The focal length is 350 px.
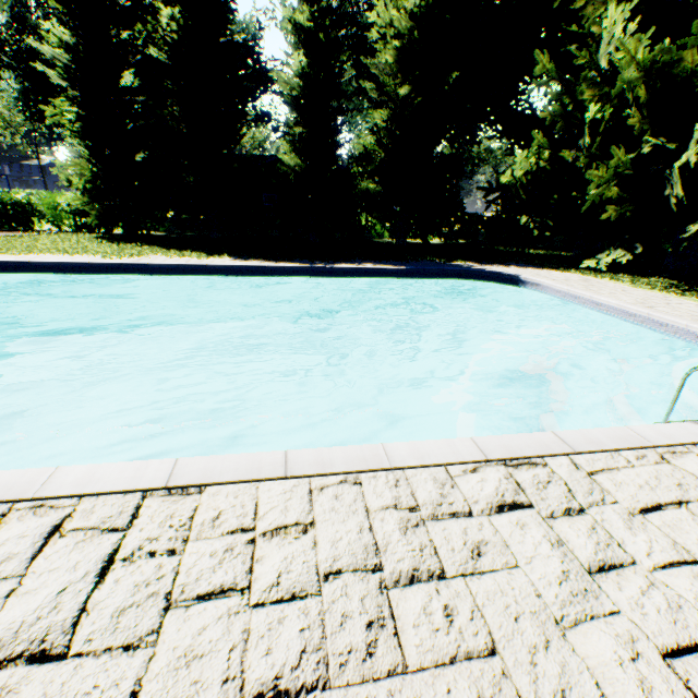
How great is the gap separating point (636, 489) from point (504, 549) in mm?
1391

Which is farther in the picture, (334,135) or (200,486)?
(334,135)

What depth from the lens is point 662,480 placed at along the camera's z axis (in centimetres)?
283

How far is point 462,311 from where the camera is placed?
1340 cm

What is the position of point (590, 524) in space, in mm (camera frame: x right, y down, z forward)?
(1657, 1201, 2395)

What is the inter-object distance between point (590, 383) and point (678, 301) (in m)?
4.67

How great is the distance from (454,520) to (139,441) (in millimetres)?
6737

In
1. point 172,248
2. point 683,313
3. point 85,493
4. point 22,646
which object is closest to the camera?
point 22,646

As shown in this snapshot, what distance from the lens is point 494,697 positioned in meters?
1.51

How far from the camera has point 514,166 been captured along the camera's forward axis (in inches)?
548

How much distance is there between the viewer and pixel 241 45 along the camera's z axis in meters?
15.9

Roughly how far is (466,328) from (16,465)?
12607mm

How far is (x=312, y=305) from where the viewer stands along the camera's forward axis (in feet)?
41.0

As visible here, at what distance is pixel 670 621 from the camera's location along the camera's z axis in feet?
6.02

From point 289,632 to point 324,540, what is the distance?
1.74ft

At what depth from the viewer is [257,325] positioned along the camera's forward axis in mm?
12422

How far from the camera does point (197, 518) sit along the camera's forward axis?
229cm

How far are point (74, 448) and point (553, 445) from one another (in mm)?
8075

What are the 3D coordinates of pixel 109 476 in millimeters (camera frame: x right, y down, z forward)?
(-1750, 929, 2551)

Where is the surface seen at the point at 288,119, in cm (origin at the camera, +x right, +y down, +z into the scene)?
(-308, -1169, 1777)

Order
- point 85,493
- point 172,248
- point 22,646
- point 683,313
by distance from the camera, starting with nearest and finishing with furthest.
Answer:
point 22,646
point 85,493
point 683,313
point 172,248

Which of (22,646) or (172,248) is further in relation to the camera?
(172,248)

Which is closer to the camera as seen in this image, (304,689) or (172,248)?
(304,689)
